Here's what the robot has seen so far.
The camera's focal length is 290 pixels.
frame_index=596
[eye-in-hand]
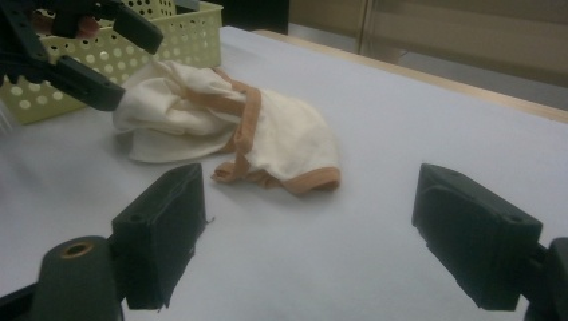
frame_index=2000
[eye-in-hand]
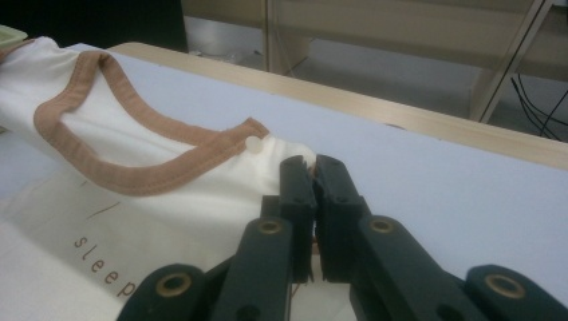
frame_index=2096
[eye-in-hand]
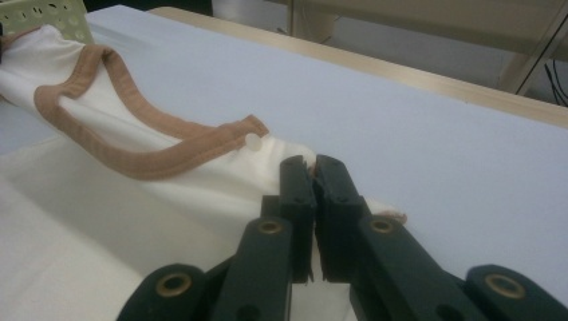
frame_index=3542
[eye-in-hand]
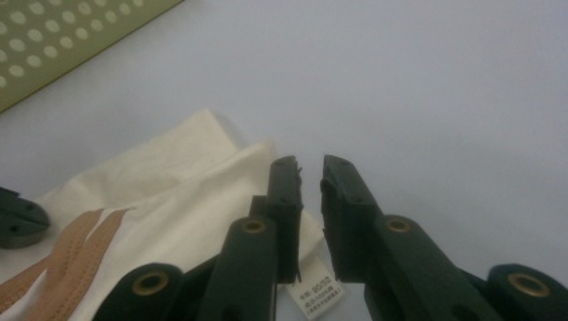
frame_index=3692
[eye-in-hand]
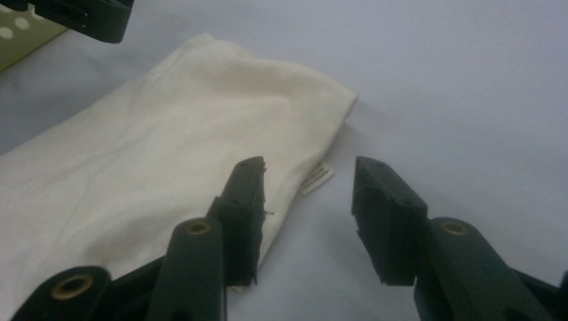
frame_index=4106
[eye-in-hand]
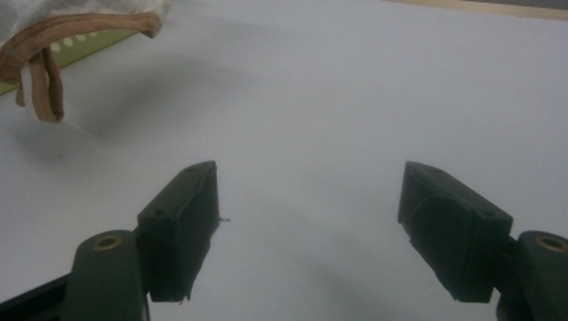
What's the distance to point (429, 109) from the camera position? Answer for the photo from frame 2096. 301 mm
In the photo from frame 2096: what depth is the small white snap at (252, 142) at 130 mm
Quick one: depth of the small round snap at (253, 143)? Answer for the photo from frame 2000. 131 mm
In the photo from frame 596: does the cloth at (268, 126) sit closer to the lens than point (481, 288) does no
